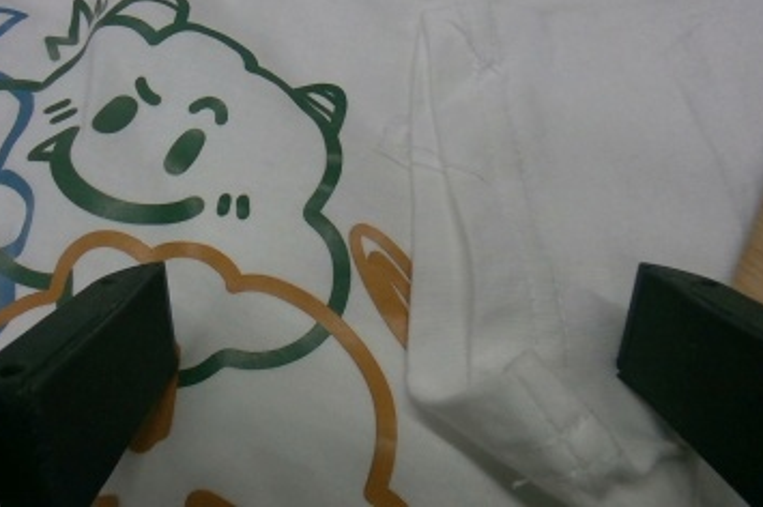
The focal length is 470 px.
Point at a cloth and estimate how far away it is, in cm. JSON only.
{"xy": [602, 112], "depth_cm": 12.9}
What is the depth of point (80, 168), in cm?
11.7
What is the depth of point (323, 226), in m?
0.111
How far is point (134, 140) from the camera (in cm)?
12.0
